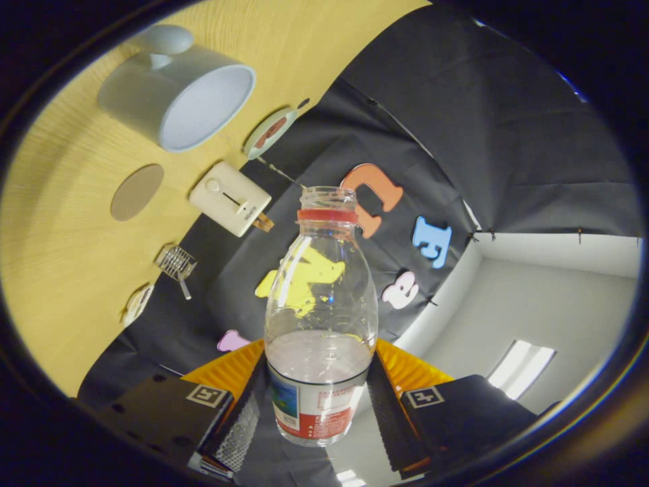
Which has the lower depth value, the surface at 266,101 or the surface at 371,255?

surface at 266,101

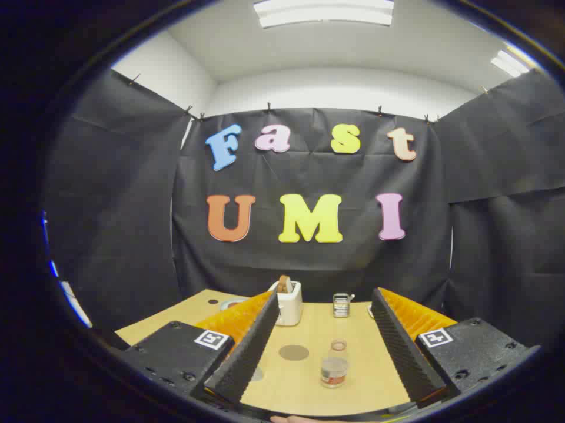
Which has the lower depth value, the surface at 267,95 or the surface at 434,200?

surface at 434,200

